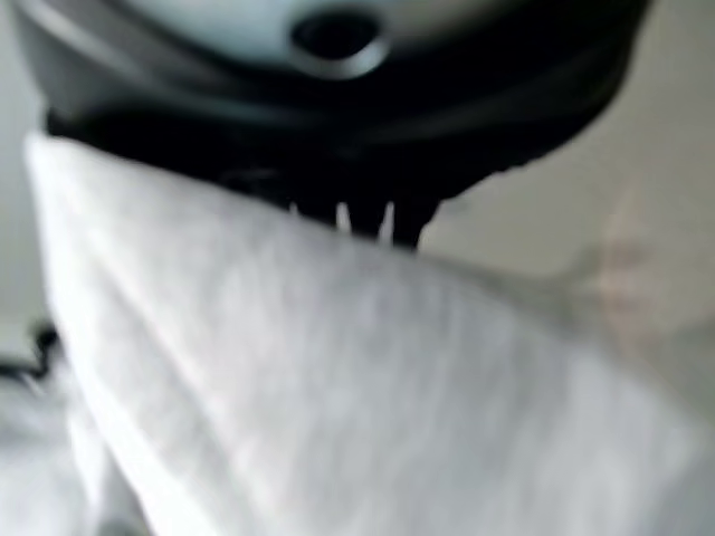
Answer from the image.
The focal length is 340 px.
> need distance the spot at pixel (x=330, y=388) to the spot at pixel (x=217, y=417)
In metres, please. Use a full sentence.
The segment joining the spot at pixel (x=330, y=388) and the spot at pixel (x=217, y=417) has a length of 0.034 metres.
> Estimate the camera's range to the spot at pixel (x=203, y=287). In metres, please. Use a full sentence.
From where the picture was taken, the spot at pixel (x=203, y=287) is about 0.086 metres away.
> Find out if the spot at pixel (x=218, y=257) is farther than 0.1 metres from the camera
no
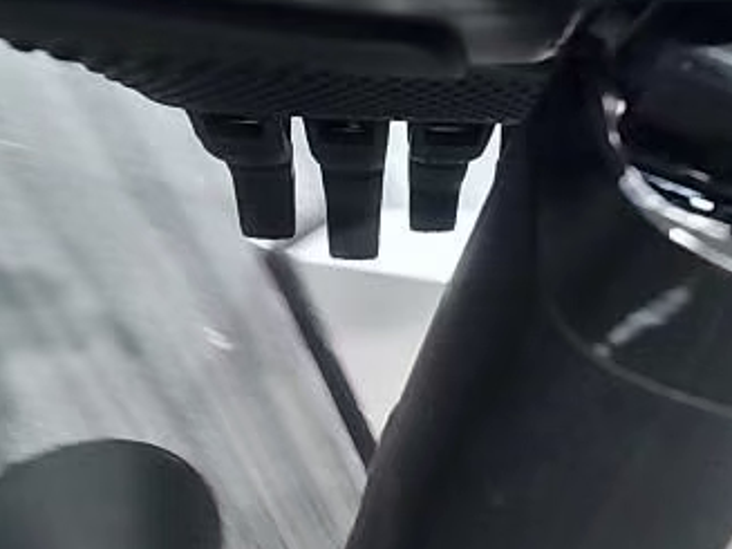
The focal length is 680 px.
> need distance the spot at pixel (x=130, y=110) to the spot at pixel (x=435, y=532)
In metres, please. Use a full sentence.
The segment joining the spot at pixel (x=130, y=110) and the spot at pixel (x=435, y=532) has a length of 0.662 metres.
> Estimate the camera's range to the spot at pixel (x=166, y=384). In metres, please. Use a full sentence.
From where the picture was taken, the spot at pixel (x=166, y=384) is about 0.717 metres away.
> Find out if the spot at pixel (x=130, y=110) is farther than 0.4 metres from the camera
yes
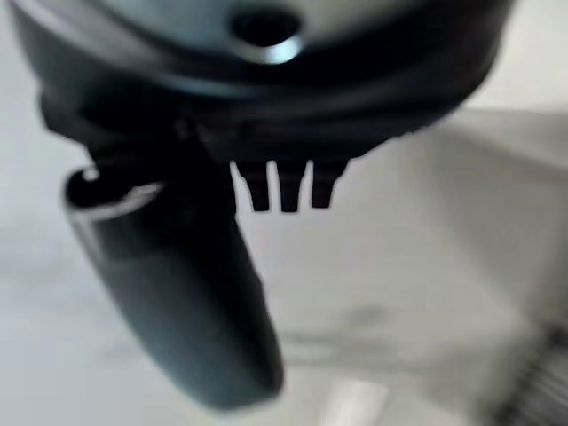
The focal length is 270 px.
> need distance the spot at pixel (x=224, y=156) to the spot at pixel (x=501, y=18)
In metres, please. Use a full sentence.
The segment joining the spot at pixel (x=224, y=156) and the spot at pixel (x=501, y=18) has a length of 0.092 metres.
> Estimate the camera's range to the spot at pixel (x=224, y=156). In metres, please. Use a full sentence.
From where the picture was taken, the spot at pixel (x=224, y=156) is about 0.076 metres away.
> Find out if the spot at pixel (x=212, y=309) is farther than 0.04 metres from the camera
yes
